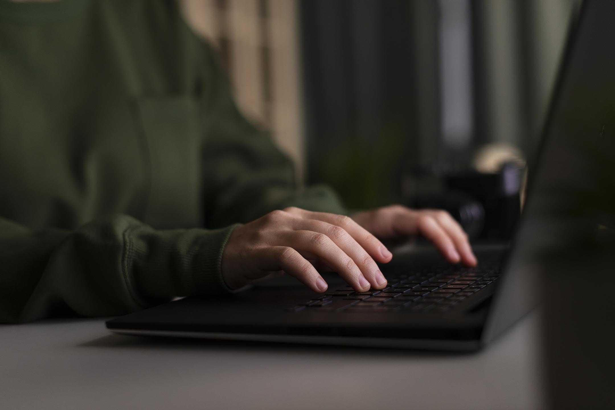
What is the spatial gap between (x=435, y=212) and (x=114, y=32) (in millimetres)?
656

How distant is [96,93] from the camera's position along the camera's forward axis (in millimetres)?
1021

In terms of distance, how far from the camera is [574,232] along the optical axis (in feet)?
0.83

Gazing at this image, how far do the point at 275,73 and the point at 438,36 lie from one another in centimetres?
97

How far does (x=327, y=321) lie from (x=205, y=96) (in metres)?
0.91

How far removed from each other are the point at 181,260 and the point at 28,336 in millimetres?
148

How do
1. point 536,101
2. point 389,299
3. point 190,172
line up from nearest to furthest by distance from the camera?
point 389,299, point 190,172, point 536,101

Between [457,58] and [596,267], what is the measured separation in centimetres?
335

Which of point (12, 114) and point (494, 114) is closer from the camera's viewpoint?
point (12, 114)

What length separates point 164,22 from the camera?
1.20 m

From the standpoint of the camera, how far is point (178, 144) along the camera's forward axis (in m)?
1.09

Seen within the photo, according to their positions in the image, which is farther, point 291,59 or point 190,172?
point 291,59

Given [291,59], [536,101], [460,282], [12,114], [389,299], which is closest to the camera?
[389,299]

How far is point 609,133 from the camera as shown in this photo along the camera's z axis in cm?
32

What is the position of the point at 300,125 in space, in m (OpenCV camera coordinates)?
(-0.05, -0.51, 3.88)

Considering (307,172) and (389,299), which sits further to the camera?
(307,172)

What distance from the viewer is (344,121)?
152 inches

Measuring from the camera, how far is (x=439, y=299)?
1.54 ft

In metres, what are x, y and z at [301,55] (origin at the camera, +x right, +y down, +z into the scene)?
(-0.04, -0.99, 3.98)

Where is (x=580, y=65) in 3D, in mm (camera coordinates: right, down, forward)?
(144, -74, 318)

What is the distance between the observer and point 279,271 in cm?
57

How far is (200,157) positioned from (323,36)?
2.90m

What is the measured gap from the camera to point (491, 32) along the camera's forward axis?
3230mm
